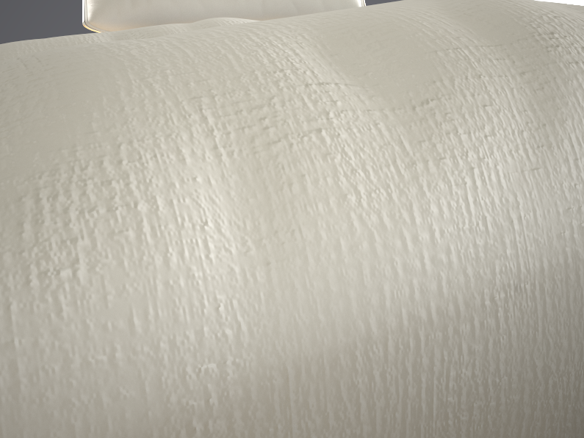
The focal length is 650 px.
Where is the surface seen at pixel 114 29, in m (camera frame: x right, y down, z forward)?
(-0.35, -0.38, 1.27)

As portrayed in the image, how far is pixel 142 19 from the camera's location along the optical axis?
1253 millimetres

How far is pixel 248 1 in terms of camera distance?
1.26 m

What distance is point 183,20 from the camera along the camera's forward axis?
1.27m

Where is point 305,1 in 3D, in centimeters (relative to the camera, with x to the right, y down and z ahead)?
(3, -44, 128)

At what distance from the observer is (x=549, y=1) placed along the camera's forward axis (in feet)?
11.7

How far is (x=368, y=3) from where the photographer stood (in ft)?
9.48

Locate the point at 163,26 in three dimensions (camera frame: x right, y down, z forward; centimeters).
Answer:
(-5, -8, 27)

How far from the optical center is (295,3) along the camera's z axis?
1277 millimetres

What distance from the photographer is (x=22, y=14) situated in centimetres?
212

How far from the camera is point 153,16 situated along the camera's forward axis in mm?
1251

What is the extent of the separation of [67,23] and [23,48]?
216cm

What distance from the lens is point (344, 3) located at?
4.25 feet
